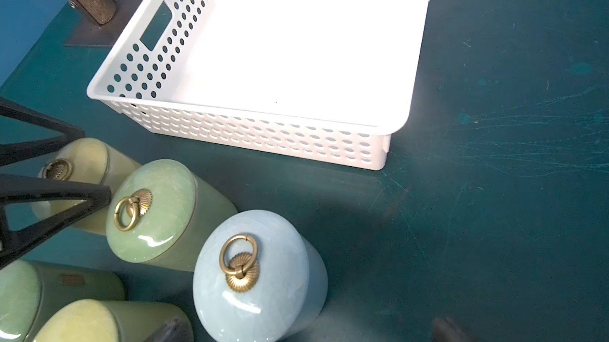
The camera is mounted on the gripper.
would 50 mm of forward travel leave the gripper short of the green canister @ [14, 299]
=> yes
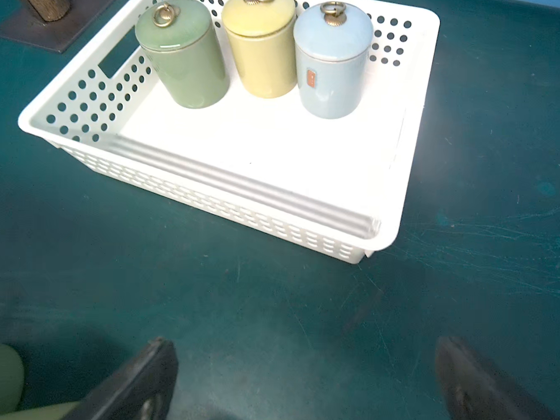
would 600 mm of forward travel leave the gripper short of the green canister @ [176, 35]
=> no
